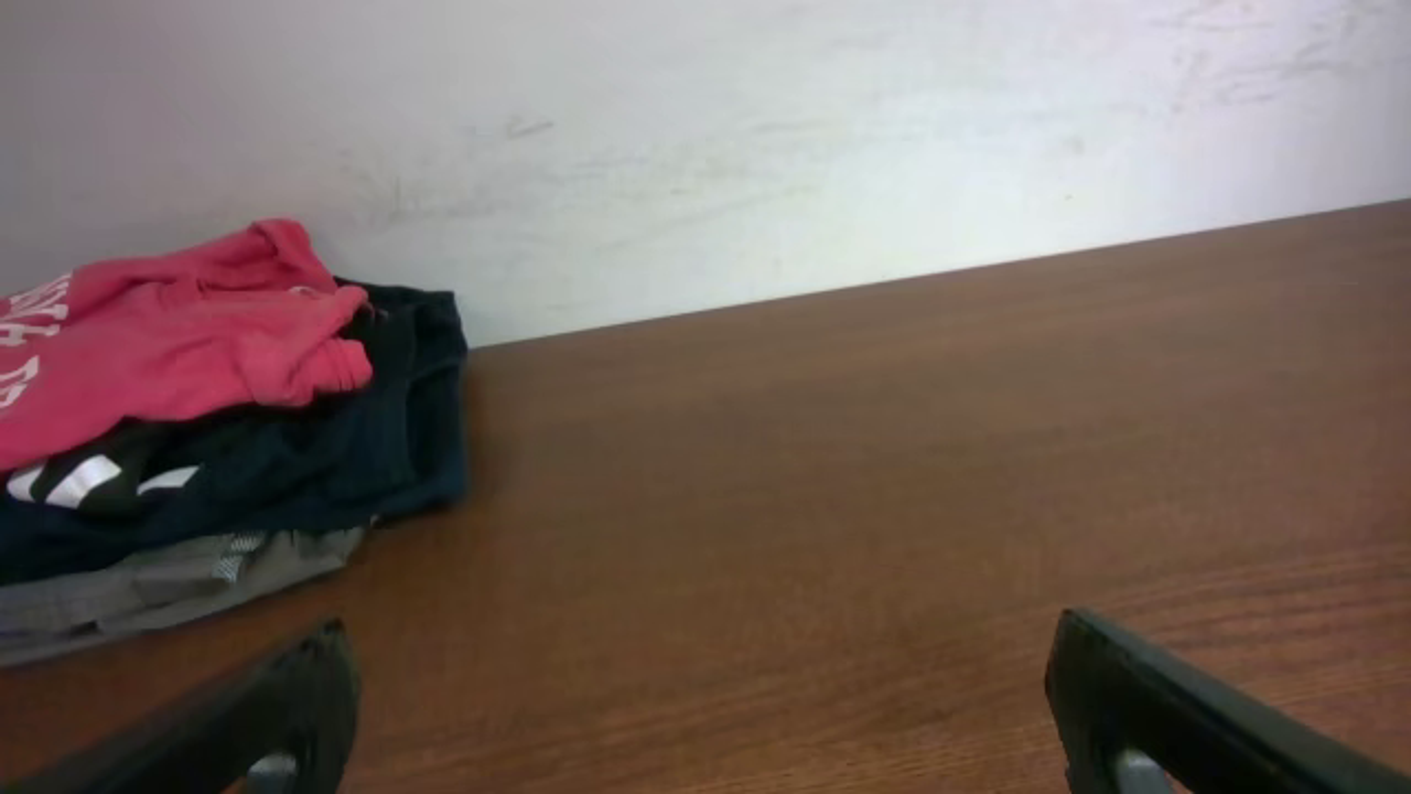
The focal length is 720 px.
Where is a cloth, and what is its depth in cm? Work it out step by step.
Pixel: (179, 583)
Edge pixels: (169, 547), (187, 620)
Span in pixels = √((187 − 169)² + (620 − 547)²) = 75 px
Physical span ≈ 3.9 cm
Depth = focal length × physical span / span in pixels = 720 × 3.9 / 75 = 37.4 cm
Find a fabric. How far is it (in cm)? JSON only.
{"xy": [356, 459], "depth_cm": 37.6}
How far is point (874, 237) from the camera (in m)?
0.623
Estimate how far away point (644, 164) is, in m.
0.568
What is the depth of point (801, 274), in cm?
63.1
